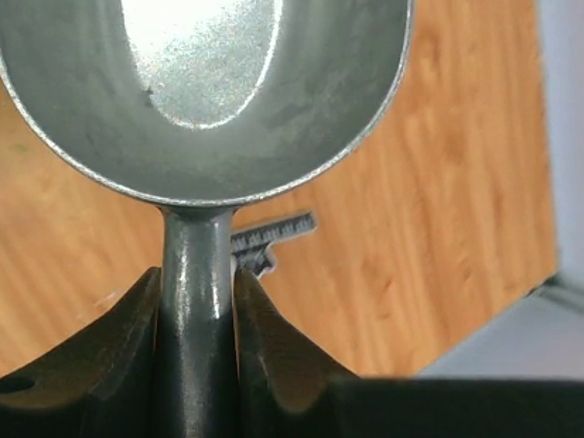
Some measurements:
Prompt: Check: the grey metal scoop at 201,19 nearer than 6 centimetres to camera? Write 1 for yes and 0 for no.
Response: 0

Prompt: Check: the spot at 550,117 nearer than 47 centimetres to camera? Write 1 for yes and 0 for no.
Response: 0

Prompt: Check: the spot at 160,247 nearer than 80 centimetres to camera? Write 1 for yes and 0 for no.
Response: 1

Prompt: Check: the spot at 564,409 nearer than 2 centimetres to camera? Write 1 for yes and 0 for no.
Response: 0

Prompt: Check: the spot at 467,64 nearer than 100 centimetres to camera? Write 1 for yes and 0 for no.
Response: 1

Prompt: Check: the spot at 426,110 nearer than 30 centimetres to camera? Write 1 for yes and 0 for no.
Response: 0

